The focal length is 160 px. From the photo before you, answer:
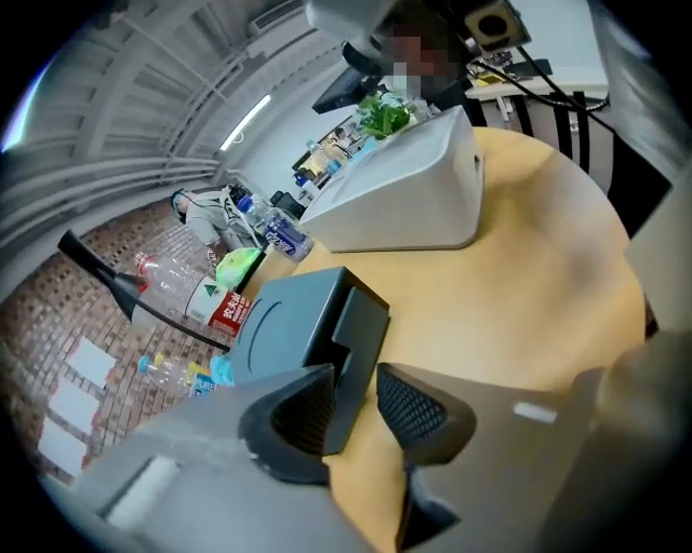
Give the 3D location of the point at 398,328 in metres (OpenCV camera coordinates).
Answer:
(0.042, 0.043, 0.132)

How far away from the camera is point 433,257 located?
15.0 cm

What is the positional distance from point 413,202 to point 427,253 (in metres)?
0.06

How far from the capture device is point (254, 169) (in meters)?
2.87

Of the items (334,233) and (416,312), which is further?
(334,233)

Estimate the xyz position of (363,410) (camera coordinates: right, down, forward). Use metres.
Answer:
(0.012, 0.107, 0.110)

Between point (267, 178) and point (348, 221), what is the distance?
13.072 feet

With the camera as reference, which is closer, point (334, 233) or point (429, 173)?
point (429, 173)

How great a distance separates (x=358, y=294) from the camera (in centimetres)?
12.8

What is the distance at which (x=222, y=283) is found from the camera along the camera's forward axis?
1.125 feet

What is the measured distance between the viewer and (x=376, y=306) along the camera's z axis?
0.456ft

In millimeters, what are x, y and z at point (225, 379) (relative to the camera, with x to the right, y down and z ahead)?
(-251, 207, 252)

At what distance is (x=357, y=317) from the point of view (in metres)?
0.12

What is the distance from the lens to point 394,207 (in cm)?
13.7

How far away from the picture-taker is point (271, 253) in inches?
16.29

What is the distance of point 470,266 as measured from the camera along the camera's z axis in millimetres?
117

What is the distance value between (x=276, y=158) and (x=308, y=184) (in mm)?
3527

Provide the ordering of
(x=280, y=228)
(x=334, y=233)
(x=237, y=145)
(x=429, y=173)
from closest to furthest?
(x=429, y=173) < (x=334, y=233) < (x=280, y=228) < (x=237, y=145)

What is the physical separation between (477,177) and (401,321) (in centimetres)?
16.7

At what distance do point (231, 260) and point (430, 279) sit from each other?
47.6 cm

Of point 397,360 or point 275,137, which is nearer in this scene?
point 397,360

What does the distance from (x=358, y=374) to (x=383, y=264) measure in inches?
5.02

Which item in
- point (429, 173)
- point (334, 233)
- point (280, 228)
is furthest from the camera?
point (280, 228)
